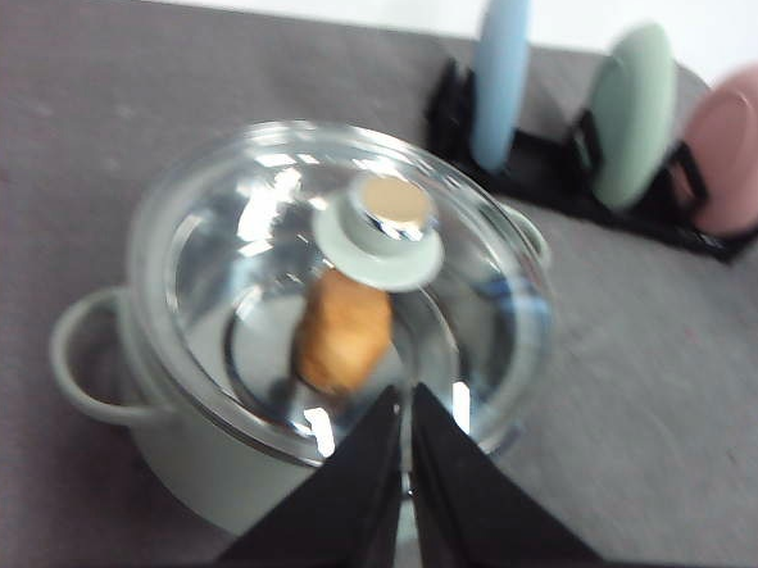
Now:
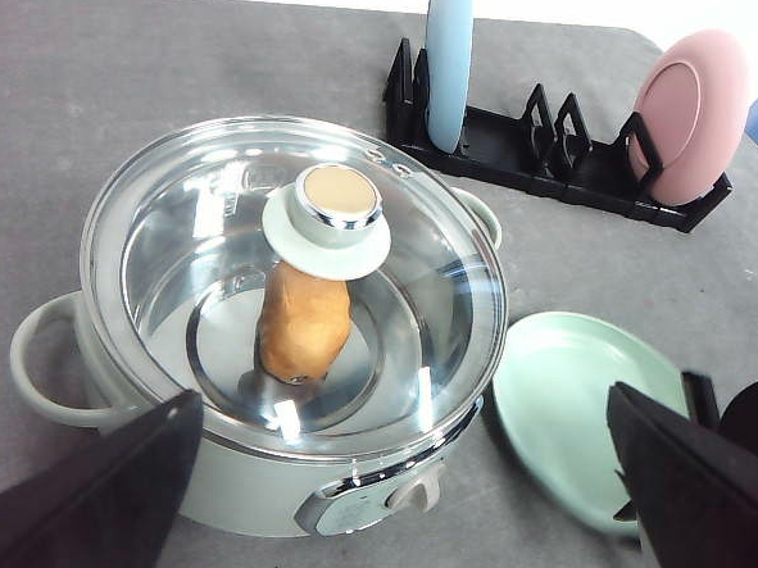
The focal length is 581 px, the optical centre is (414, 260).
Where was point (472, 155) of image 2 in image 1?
[514, 175]
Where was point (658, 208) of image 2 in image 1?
[700, 238]
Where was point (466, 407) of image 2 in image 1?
[507, 427]
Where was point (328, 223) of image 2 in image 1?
[382, 231]
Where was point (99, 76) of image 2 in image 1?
[151, 81]
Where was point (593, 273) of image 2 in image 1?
[633, 302]
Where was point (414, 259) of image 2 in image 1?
[455, 276]
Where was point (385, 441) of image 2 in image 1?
hidden
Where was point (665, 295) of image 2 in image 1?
[707, 329]
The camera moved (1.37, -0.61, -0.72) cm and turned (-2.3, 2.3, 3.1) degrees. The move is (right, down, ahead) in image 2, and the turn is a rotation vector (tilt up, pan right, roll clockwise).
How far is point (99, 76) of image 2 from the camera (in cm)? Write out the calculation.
In image 1: (151, 81)
Lens distortion: small
Without the rotation = (151, 81) rotated by (2.3, -2.3, -3.1) degrees = (108, 67)
Shift in x = 108 - 99 = 9 px, too small to triangulate
Estimated depth ≈ 57.8 cm
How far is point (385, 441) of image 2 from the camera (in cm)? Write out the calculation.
In image 1: hidden, so can't triangulate
Estimated depth ≈ 29.3 cm
